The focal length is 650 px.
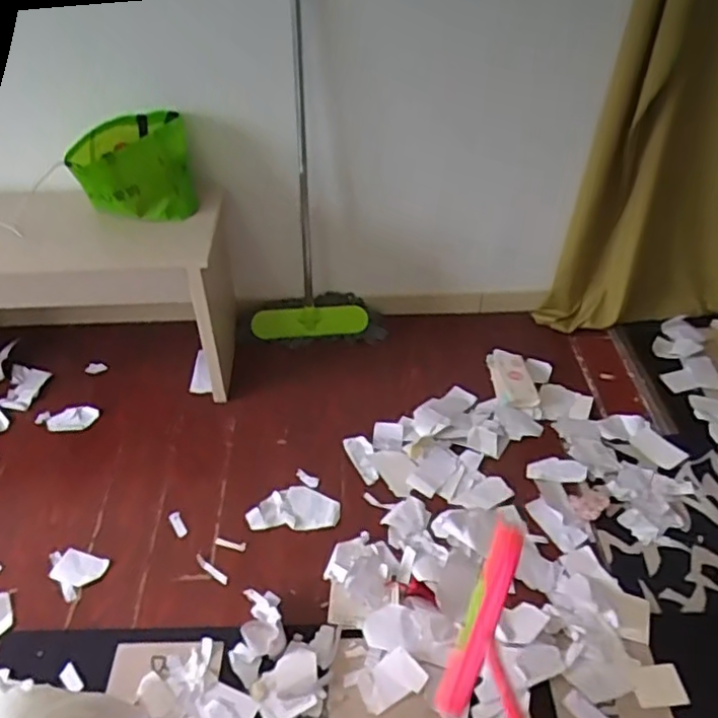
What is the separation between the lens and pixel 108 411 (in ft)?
6.082

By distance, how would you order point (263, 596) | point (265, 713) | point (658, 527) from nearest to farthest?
point (265, 713)
point (263, 596)
point (658, 527)

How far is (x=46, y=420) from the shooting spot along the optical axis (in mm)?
1823

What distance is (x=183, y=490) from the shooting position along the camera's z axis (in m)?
1.655

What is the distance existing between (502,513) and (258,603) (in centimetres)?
61.6

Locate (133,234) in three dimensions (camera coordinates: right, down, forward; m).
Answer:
(-0.575, -0.316, 1.655)

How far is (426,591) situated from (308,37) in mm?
1389

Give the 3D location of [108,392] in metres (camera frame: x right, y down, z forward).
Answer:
(-0.735, 0.099, 1.902)

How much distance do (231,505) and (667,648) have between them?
101.8cm

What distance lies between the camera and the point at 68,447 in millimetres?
1738

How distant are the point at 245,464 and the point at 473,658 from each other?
0.835 m

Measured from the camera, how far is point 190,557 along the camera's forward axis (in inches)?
59.16

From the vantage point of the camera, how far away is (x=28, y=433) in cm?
178.8

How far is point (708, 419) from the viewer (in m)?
1.786

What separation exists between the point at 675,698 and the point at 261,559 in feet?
2.926

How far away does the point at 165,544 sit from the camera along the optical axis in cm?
153.5

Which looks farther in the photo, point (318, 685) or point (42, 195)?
point (42, 195)

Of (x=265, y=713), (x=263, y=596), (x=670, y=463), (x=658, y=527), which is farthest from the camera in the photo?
(x=670, y=463)

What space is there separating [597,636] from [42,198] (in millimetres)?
1630

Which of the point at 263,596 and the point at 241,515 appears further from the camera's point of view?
the point at 241,515

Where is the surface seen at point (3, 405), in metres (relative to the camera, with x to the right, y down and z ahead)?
(-1.026, 0.133, 1.875)

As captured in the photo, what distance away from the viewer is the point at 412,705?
123.5 centimetres

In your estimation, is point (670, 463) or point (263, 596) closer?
point (263, 596)
